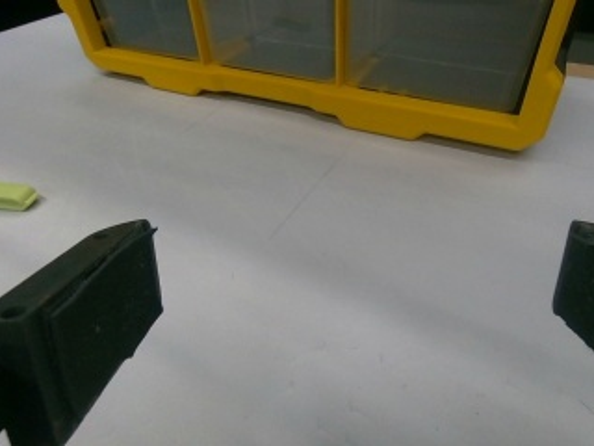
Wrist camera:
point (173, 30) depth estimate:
33 cm
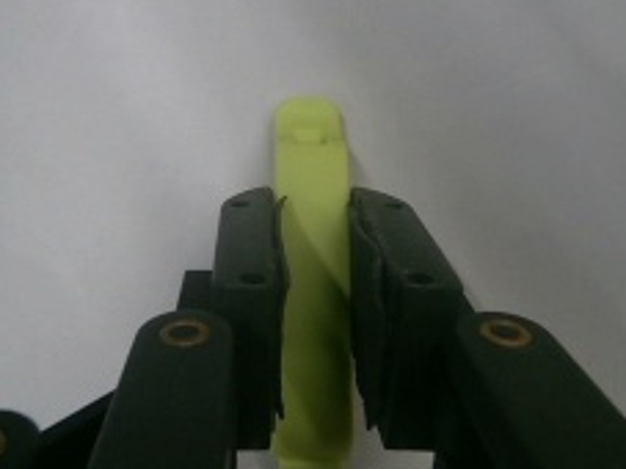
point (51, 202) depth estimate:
12 cm
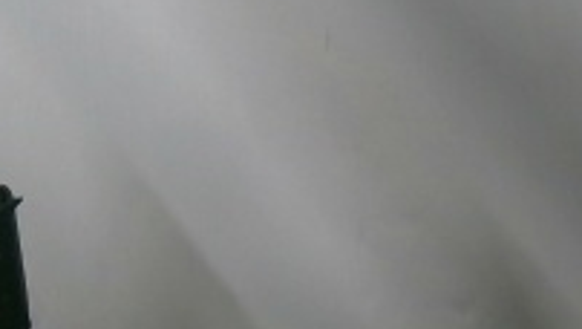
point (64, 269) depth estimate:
12 cm
